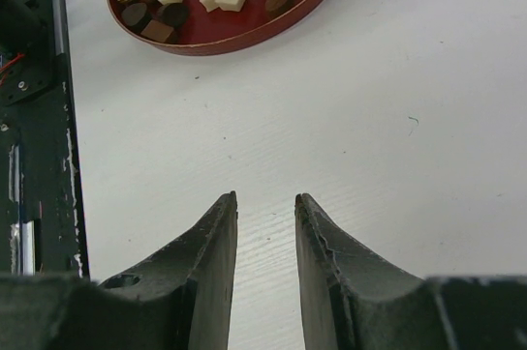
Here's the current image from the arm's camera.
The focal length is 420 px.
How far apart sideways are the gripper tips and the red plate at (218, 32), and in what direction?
left: 2.0 inches
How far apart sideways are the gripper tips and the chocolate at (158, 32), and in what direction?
left: 4.6 inches
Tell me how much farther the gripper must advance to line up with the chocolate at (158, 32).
11.8 inches
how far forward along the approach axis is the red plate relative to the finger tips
11.6 inches
